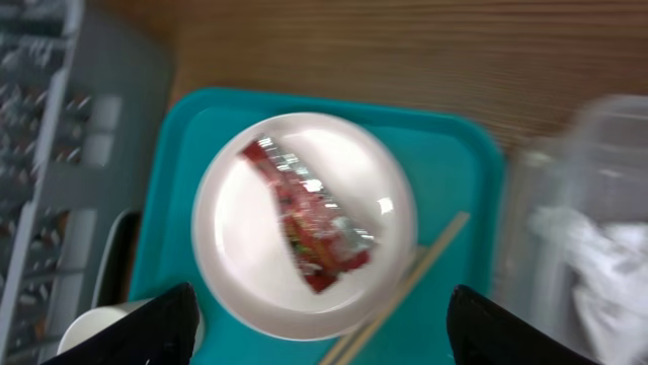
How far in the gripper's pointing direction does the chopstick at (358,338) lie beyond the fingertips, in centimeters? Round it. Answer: 12 cm
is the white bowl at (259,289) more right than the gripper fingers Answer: no
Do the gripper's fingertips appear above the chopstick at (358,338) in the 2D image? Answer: yes
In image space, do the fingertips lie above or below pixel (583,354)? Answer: above
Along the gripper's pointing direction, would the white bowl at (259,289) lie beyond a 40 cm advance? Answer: no
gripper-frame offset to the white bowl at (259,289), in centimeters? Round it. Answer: 6 cm left, 14 cm down and 15 cm forward
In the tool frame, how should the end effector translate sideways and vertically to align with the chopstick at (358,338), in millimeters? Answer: 31 mm right and 162 mm down
